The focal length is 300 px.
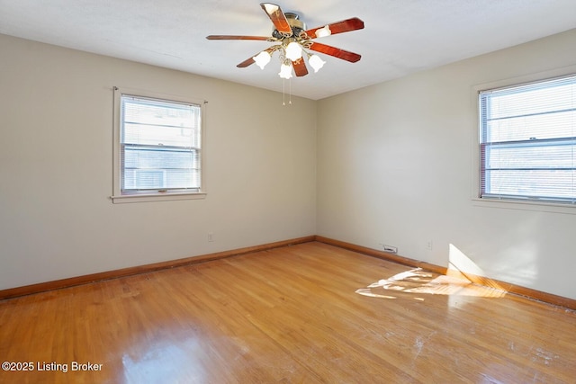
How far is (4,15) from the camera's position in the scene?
2582 millimetres

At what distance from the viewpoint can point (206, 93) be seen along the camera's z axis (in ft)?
13.9

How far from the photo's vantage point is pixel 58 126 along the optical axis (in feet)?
10.5

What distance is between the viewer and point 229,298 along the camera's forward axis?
3043 millimetres

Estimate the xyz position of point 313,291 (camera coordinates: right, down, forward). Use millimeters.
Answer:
(276, 1076, 3225)

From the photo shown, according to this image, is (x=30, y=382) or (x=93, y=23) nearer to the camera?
(x=30, y=382)

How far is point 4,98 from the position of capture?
116 inches

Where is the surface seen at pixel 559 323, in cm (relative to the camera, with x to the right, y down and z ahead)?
(229, 111, 253)

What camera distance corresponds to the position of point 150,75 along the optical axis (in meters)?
3.77

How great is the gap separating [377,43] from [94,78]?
3.15 metres

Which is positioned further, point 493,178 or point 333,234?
point 333,234

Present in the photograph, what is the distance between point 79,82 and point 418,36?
3616mm

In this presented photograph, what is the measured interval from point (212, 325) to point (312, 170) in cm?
361

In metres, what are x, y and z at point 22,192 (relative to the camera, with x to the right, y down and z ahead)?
(-2.71, 0.01, 3.05)

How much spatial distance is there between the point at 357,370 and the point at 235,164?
10.9 feet

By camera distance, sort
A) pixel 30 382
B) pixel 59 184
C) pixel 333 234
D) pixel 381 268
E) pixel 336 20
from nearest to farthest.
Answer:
pixel 30 382
pixel 336 20
pixel 59 184
pixel 381 268
pixel 333 234

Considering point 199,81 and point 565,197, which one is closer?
point 565,197

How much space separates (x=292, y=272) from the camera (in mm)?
3828

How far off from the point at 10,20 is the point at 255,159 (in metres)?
3.05

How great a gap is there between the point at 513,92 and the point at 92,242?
4917 millimetres

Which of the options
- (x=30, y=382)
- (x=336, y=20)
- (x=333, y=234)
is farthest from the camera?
(x=333, y=234)

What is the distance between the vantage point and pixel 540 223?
299 cm

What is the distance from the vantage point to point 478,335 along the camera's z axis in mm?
2330
